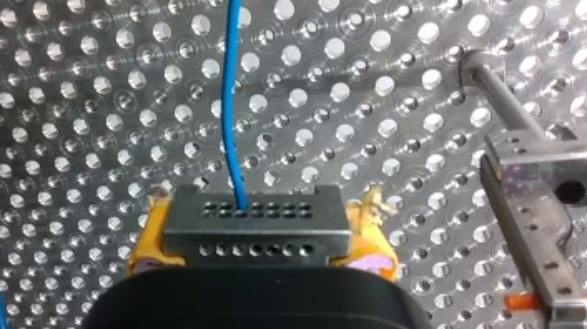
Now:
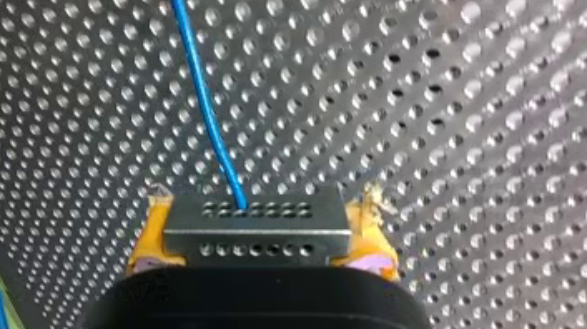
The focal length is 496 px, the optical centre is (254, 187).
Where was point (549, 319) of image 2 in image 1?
out of view
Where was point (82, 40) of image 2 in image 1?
out of view
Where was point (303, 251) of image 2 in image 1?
moved
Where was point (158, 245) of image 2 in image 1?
on the gripper
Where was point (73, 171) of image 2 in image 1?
out of view
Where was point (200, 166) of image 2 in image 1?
out of view
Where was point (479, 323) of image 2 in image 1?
out of view
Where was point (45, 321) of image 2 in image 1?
out of view
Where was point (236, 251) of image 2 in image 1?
moved
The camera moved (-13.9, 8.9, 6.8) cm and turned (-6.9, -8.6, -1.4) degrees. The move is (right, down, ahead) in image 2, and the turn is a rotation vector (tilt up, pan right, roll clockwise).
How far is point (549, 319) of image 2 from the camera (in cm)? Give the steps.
In image 1: out of view, so can't triangulate
Depth ≈ 32.1 cm
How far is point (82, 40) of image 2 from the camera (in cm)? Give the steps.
In image 1: out of view, so can't triangulate
Depth ≈ 34.2 cm
